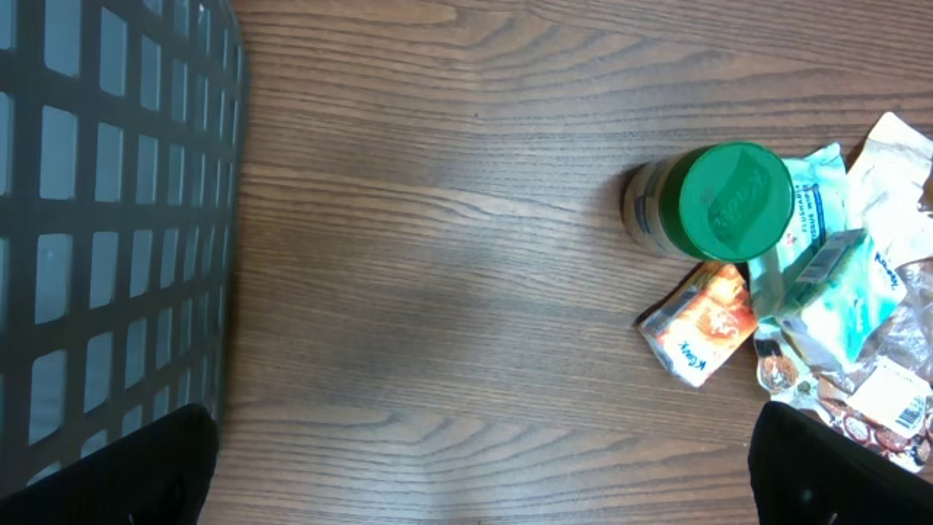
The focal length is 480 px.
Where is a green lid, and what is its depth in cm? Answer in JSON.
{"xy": [726, 194], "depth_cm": 25.2}
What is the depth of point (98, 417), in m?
0.17
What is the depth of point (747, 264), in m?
0.33
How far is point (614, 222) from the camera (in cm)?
33.7
